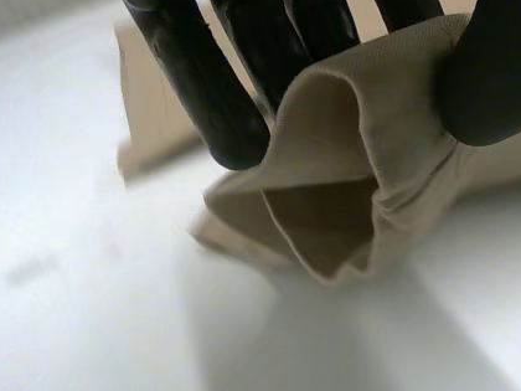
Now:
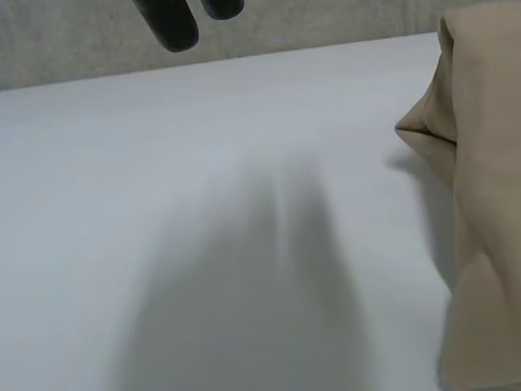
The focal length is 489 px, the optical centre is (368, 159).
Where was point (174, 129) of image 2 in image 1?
[66, 72]
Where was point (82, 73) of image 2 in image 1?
out of view
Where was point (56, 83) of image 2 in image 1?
out of view
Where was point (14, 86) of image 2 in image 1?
out of view
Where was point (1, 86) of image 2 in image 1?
out of view
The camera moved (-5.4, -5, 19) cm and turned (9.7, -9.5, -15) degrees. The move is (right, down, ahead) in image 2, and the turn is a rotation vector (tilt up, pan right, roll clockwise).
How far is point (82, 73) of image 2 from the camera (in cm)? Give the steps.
Same point in image 1: out of view, so can't triangulate
Estimated depth ≈ 58.3 cm
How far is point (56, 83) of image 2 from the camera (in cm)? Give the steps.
Same point in image 1: out of view, so can't triangulate
Estimated depth ≈ 58.1 cm
